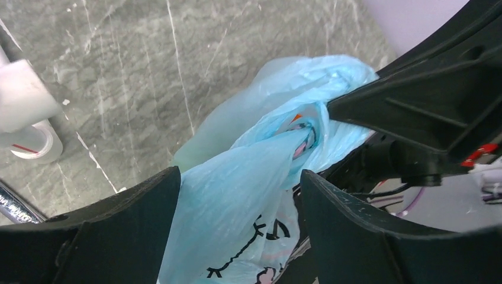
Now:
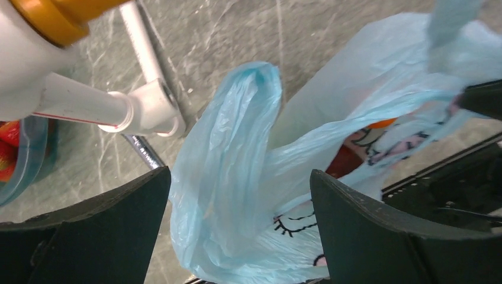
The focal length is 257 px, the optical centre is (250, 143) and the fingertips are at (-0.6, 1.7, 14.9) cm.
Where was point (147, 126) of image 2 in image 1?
[6, 127]
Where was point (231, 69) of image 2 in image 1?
[122, 76]
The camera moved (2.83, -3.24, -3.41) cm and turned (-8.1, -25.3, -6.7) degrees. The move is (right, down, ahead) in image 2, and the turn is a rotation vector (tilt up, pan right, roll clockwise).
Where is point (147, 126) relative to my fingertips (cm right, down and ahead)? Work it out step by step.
Match in image 1: (6, 127)
Lens distortion: small
With the camera's turn undone = (6, 127) rotated by (8.1, 25.3, 6.7) degrees = (167, 81)
Disparity in y = 81 − 126 = -45 px
Pixels from centre = 81 − 143 = -62 px
Depth = (focal length × move down − pixels from centre × move ahead) ÷ disparity = (257 × (-3.24) − (-62) × (-3.41)) ÷ (-45) = (-832.68 − 211.42) ÷ (-45) = -1044.1 ÷ (-45) = 23.2 cm
Right of the camera = (x − centre x) × depth ÷ focal length = (147 − 250) × 23.2 ÷ 257 = -9.3 cm
Down from the camera = (y − centre y) × depth ÷ focal length = (126 − 143) × 23.2 ÷ 257 = -1.5 cm
From the fingertips = (right, down, depth) − fingertips = (-9.3, -1.5, 23.2) − (-0.6, 1.7, 14.9) = (-8.7, -3.2, 8.3) cm
Would closing now pinch that exact spot? no
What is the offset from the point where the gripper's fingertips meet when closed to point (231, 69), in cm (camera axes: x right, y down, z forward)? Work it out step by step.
Match in image 1: (122, 76)
Lens distortion: small
With the camera's turn undone = (122, 76) rotated by (8.1, 25.3, 6.7) degrees = (252, 37)
Disparity in y = 37 − 69 = -32 px
Pixels from centre = 37 − 143 = -106 px
Depth = (focal length × move down − pixels from centre × move ahead) ÷ disparity = (257 × (-3.24) − (-106) × (-3.41)) ÷ (-32) = (-832.68 − 361.46) ÷ (-32) = -1194.14 ÷ (-32) = 37.3 cm
Right of the camera = (x − centre x) × depth ÷ focal length = (231 − 250) × 37.3 ÷ 257 = -2.8 cm
Down from the camera = (y − centre y) × depth ÷ focal length = (69 − 143) × 37.3 ÷ 257 = -10.7 cm
From the fingertips = (right, down, depth) − fingertips = (-2.8, -10.7, 37.3) − (-0.6, 1.7, 14.9) = (-2.2, -12.4, 22.4) cm
Would closing now pinch that exact spot? no
